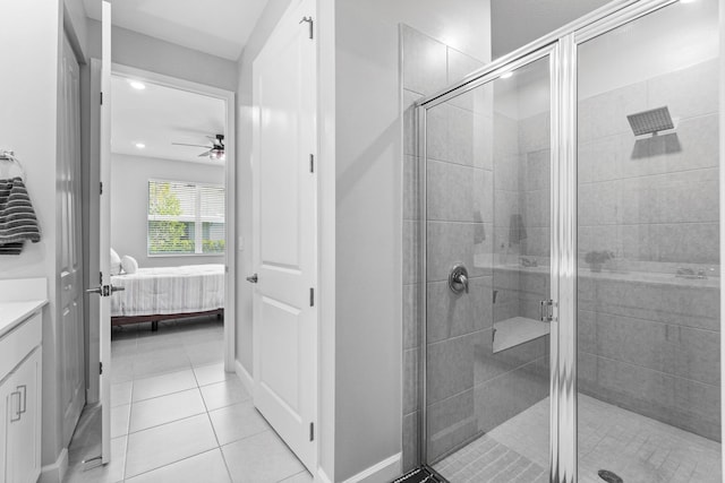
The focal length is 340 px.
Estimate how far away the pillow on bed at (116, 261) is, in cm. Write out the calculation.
Edges: (112, 248), (112, 275)
Actual size ≈ 35.6 cm
Size in pixels = 275 - 248 = 27 px
Distance from the camera = focal length * actual size / size in pixels = 340 * 35.6 / 27 = 448.3 cm
